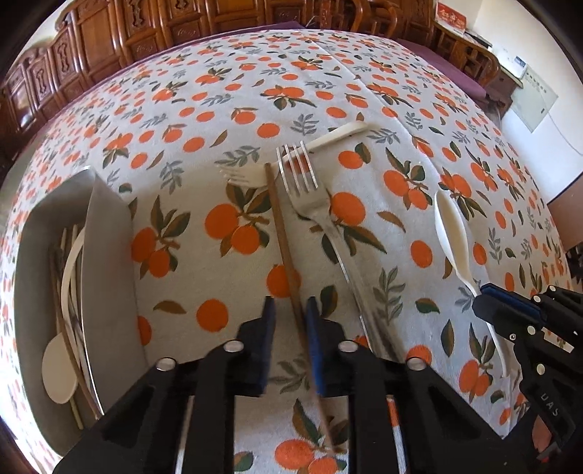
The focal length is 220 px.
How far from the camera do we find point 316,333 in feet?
0.293

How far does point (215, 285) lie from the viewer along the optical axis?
0.134m

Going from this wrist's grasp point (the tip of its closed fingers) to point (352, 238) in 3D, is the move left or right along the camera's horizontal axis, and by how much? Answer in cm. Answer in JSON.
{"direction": "right", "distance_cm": 4.1}

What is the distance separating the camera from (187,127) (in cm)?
18.8

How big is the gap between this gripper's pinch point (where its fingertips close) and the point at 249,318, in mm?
26

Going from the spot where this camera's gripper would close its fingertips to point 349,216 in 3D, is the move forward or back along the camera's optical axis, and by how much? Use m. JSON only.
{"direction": "forward", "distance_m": 0.023}

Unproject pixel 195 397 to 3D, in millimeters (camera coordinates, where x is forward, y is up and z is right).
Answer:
(51, -44, -28)

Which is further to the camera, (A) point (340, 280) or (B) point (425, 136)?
(B) point (425, 136)

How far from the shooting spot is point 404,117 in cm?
20.6

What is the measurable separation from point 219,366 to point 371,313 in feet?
0.321

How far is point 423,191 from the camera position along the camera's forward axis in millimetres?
165

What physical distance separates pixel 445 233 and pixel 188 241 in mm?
169

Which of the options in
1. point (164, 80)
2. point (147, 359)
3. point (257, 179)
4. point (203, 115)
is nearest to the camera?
point (147, 359)

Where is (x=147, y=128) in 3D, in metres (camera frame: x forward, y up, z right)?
(0.193, 0.139, -0.167)

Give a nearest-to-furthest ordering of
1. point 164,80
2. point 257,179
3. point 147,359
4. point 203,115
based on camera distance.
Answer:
point 147,359 → point 257,179 → point 203,115 → point 164,80

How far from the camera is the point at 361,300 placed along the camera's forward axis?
5.21 inches

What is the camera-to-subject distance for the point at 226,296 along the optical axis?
13.1 centimetres

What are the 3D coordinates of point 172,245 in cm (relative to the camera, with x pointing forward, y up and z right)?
(14.3, 0.2, -8.4)

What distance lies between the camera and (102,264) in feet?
0.319

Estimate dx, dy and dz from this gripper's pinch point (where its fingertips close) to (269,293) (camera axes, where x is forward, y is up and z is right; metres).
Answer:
(0.003, 0.007, -0.013)

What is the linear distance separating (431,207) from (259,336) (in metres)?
0.166

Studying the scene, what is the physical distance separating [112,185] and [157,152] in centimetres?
5.8

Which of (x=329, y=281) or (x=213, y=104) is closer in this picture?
(x=329, y=281)

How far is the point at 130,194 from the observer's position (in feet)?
0.519

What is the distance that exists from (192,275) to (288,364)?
8.2cm

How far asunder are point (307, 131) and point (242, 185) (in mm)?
82

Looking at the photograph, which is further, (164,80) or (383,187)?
(164,80)
